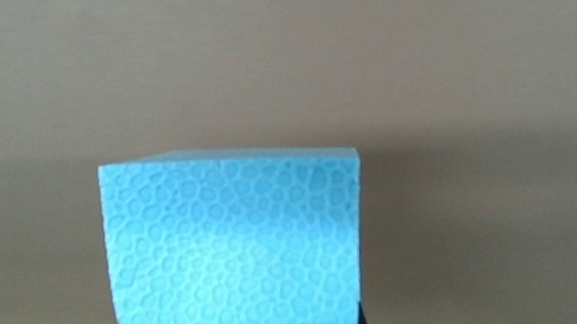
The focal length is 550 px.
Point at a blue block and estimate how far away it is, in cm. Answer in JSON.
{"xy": [234, 242], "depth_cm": 12.3}
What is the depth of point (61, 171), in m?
0.32
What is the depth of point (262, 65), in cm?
31.8
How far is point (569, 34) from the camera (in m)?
0.32
